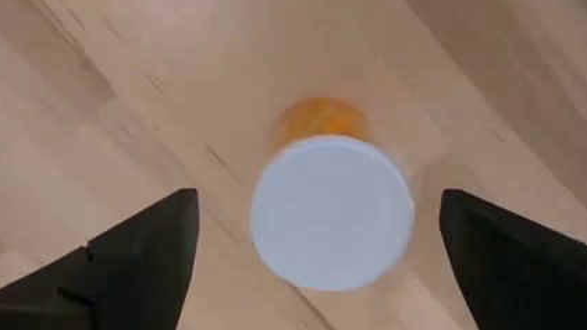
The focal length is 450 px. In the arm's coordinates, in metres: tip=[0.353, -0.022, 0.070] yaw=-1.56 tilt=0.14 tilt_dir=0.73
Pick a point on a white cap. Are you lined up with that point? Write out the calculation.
White cap: pixel (333, 213)
Where the gripper would land: (325, 186)
Gap right in the picture ≈ 0.003 m
Gap up in the picture ≈ -0.008 m
Picture right, in the arm's axes = (cos(yaw), sin(yaw)) = (cos(-1.56), sin(-1.56)) = (0.011, -1.000)
Picture up, in the arm's axes = (-sin(yaw), cos(yaw)) = (1.000, 0.011)
Move = gap right × picture right + gap up × picture up = 0.003 × (0.011, -1.000) + (-0.008) × (1.000, 0.011) = (-0.008, -0.003) m
Goal = tip + move = (0.353, -0.022) + (-0.008, -0.003) = (0.345, -0.025) m
Length of the move = √((-0.008)² + (-0.003)²) = 0.009 m
Lined up (within 0.02 m)? 0.009 < 0.02, so yes
